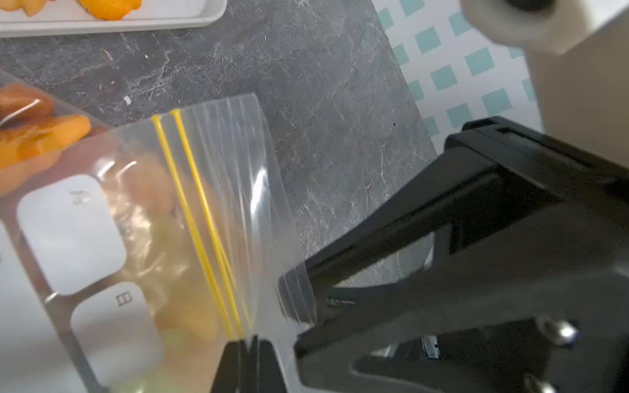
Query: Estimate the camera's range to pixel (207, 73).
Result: 22.1 cm.
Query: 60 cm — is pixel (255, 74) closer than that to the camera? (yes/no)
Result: Yes.
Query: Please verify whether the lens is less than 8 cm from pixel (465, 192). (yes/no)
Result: No.
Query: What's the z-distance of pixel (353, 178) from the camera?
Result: 34.6 cm.
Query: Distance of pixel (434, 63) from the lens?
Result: 57.1 cm.
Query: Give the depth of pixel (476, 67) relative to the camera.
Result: 55.2 cm.
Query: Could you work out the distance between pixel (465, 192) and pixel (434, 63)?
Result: 49.9 cm.
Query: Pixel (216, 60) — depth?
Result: 23.0 cm.
